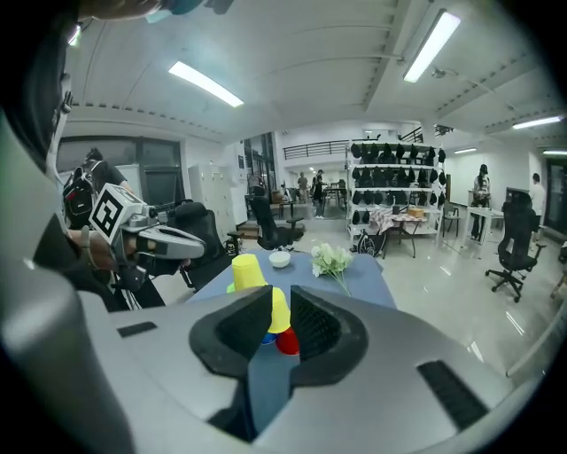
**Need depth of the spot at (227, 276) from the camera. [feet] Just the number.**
1.9

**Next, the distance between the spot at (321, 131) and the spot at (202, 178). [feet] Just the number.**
14.3

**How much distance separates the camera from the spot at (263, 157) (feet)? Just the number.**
16.9

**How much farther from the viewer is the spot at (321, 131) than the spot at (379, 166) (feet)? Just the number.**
7.8

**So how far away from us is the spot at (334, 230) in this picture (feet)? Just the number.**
10.4

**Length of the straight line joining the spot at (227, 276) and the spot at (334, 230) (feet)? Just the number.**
9.9

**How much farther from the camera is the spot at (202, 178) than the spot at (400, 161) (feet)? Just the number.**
2.3

